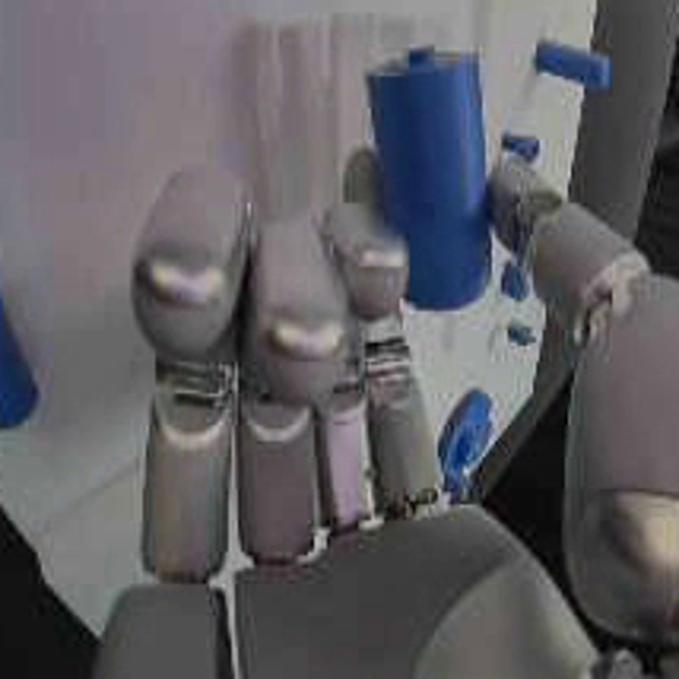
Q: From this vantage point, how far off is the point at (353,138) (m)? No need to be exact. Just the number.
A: 0.16
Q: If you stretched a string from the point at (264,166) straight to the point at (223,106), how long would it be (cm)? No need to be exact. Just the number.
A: 2
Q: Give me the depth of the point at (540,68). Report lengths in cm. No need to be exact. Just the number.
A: 20
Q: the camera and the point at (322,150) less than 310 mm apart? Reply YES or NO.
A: YES
